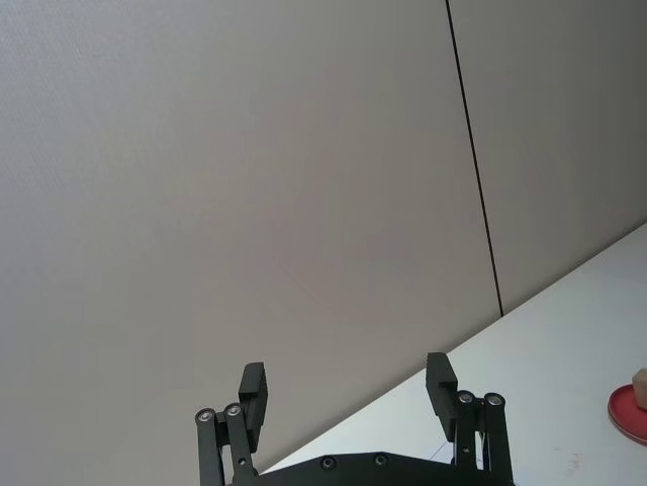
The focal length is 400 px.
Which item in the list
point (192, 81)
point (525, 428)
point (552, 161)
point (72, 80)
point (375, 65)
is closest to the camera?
point (72, 80)

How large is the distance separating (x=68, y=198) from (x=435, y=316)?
1.345 ft

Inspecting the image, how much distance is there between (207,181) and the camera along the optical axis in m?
0.36

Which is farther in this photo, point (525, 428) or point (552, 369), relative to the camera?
point (552, 369)

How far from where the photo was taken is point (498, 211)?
522mm

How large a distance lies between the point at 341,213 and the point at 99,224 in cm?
22.4

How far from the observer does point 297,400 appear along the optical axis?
0.43 meters

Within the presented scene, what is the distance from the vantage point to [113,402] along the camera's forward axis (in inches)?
13.70

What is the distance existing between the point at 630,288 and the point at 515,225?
0.17 metres

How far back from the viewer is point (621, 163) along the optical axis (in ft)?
2.06

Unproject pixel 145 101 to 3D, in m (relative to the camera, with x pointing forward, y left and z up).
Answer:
(0.326, 0.148, 0.111)

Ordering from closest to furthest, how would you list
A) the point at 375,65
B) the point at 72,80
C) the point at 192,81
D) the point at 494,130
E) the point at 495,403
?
1. the point at 495,403
2. the point at 72,80
3. the point at 192,81
4. the point at 375,65
5. the point at 494,130

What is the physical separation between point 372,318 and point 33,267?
0.33 metres

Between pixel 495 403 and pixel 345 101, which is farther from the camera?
pixel 345 101

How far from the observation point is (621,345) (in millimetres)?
440

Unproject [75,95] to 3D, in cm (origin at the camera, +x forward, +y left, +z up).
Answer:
(30.4, 19.3, 10.9)

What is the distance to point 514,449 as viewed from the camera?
35.3cm

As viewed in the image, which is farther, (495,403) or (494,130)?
(494,130)

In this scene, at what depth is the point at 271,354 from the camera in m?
0.41

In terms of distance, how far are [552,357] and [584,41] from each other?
17.13 inches

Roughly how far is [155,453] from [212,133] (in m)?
0.30

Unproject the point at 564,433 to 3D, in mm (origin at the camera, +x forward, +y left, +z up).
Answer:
(356, -216, -178)

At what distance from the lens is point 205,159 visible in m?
0.35
